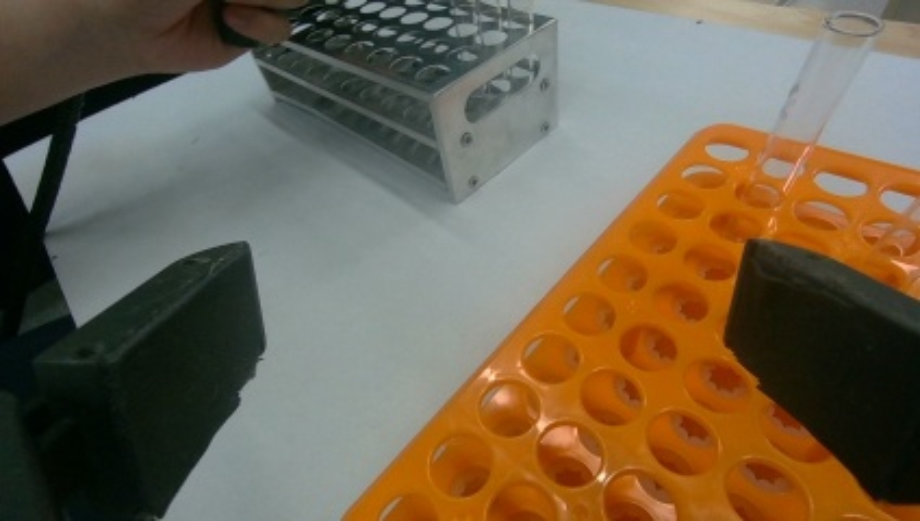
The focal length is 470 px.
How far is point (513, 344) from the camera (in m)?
0.162
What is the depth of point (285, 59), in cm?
36.5
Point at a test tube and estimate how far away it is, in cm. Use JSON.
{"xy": [840, 46], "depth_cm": 14.2}
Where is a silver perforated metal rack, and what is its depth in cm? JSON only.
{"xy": [424, 72], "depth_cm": 25.8}
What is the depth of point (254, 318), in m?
0.084
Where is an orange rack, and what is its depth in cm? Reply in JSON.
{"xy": [610, 422], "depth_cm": 14.2}
